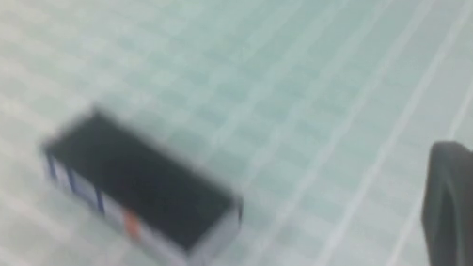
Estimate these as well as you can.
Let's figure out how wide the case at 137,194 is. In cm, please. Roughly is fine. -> around 8 centimeters
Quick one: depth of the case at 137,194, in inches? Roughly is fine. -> around 19 inches
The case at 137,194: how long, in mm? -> around 185 millimeters
